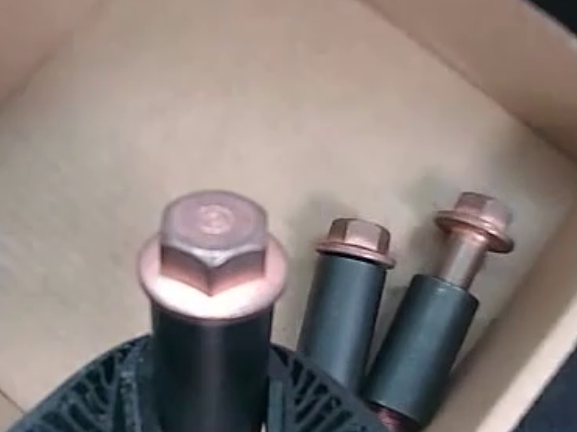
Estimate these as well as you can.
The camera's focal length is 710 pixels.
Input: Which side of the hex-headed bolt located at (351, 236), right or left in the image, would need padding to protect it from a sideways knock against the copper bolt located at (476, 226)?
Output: right
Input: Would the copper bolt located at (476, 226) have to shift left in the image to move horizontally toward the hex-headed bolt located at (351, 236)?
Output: yes
